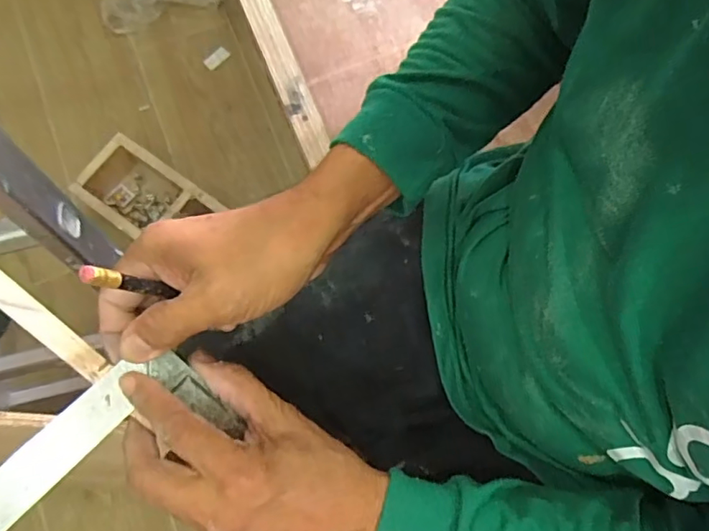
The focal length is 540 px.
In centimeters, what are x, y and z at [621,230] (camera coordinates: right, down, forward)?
(13.8, -1.8, 26.7)

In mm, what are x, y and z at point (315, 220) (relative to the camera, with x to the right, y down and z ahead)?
(-21, -25, 329)

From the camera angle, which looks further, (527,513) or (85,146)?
(85,146)

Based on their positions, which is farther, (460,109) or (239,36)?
(239,36)

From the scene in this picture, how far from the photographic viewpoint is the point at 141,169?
1090mm

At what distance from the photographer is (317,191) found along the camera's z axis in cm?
33.7

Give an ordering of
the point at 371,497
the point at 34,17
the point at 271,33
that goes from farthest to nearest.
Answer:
the point at 34,17 → the point at 271,33 → the point at 371,497

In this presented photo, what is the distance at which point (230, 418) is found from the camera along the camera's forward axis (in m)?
0.356

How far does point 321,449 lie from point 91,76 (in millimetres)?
1257

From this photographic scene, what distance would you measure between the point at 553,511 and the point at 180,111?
42.55 inches

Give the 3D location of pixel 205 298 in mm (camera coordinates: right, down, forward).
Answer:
(-81, 20, 310)

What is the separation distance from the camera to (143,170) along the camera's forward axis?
1091 millimetres

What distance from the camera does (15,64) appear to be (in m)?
1.287

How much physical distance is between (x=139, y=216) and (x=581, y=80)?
38.07 inches

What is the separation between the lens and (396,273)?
0.482 metres

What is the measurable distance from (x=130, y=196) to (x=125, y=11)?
429mm

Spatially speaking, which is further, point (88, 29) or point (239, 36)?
point (88, 29)

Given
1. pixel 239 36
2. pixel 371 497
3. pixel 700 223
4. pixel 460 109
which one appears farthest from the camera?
pixel 239 36

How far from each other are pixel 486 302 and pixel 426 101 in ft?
0.495

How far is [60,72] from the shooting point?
1298 millimetres

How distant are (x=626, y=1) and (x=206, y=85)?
42.29 inches

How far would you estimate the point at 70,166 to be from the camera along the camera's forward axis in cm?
122.2

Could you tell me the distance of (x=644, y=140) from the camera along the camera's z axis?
23.1 cm
